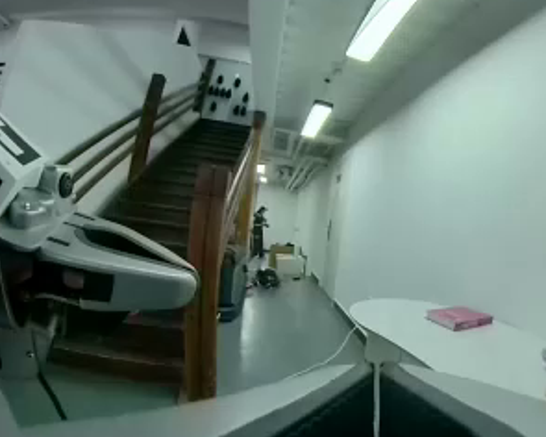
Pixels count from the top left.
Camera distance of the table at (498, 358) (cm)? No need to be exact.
50 cm
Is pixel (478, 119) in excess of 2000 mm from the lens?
Nope
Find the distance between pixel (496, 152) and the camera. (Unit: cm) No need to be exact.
92 cm
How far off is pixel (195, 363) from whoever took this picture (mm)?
1462 mm
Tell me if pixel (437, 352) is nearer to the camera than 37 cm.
Nope
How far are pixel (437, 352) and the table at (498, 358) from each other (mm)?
168 mm
